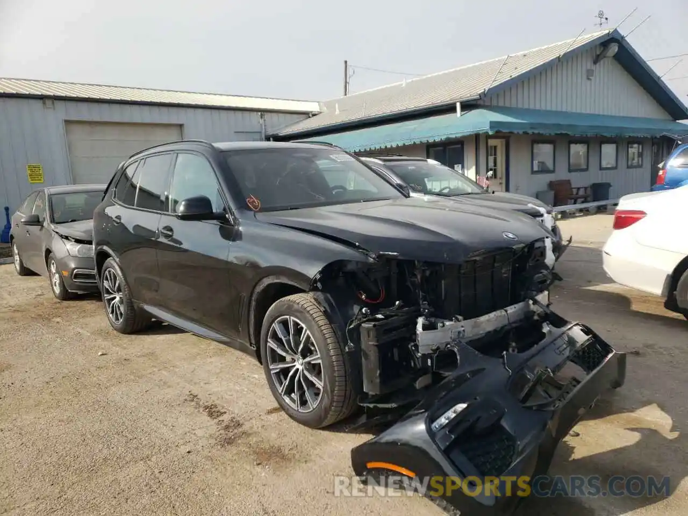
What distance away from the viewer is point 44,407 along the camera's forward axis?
3746 millimetres

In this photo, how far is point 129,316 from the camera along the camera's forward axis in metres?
5.12

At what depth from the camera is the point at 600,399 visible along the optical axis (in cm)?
346

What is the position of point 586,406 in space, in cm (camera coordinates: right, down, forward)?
(123, 75, 265)

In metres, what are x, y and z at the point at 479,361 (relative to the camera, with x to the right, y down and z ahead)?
(0.68, 0.52, 2.63)

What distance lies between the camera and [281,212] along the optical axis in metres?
3.60

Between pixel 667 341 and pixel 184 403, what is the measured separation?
3.99 meters

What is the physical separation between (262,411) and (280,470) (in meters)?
0.73

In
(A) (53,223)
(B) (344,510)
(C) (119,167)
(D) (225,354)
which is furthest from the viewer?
(A) (53,223)

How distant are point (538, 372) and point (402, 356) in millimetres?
700

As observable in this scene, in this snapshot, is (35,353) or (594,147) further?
(594,147)

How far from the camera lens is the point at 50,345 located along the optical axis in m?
5.15

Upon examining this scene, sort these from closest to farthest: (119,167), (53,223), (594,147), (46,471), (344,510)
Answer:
(344,510) → (46,471) → (119,167) → (53,223) → (594,147)

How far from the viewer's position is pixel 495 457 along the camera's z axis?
2223 mm

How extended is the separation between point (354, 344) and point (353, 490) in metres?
0.73

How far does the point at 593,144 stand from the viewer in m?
18.8

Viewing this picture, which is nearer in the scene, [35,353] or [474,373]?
[474,373]

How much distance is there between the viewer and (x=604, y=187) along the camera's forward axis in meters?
17.9

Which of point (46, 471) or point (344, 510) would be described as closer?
point (344, 510)

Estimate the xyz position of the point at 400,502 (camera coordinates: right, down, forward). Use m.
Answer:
(0.27, 1.17, 2.51)

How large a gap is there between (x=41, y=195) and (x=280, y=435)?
664cm

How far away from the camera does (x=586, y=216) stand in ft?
50.1

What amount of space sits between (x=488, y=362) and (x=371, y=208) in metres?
1.47
